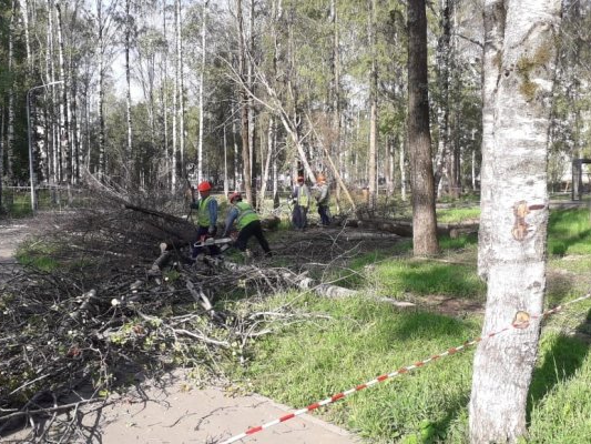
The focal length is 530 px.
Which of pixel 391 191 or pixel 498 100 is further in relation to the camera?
pixel 391 191

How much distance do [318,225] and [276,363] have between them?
10415 mm

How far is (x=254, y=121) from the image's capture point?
79.0 feet

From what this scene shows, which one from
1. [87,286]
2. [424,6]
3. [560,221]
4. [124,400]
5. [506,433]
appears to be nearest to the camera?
[506,433]

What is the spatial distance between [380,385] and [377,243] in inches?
323

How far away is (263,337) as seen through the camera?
5.98 metres

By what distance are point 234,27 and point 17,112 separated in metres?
19.6

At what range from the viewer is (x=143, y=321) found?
5884 mm

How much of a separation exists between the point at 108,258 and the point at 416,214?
5.46 m

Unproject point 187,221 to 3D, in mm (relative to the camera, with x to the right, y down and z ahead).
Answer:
(-2281, -12, 11314)

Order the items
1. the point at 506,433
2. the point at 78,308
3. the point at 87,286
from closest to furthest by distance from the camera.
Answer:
the point at 506,433
the point at 78,308
the point at 87,286

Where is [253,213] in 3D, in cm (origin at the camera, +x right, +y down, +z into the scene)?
(-82, -16, 1040)

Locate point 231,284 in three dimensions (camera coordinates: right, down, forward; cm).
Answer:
(-94, 91, 776)

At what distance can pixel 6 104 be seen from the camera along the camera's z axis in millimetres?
30419

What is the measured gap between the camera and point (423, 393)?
403 cm

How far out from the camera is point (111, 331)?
18.6 ft

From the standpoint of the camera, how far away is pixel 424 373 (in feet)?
14.6

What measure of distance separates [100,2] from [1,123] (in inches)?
372

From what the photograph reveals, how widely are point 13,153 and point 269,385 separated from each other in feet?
126

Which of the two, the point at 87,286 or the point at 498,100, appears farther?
the point at 87,286

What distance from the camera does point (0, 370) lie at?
4691 mm

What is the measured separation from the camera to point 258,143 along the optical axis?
45837 millimetres

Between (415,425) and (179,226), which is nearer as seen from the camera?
(415,425)
